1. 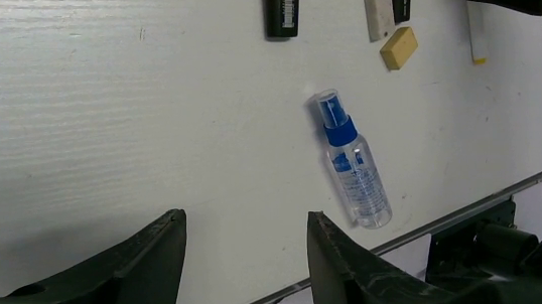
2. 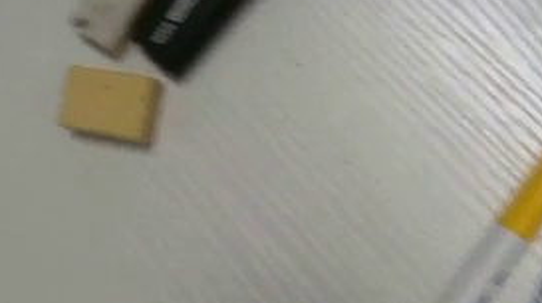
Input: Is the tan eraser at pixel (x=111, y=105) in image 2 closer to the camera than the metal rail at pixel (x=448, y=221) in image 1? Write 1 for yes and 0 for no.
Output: 1
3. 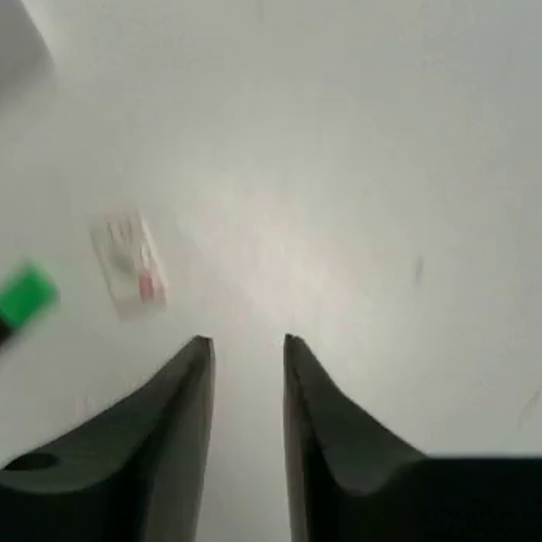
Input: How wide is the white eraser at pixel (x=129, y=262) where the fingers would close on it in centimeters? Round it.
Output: 4
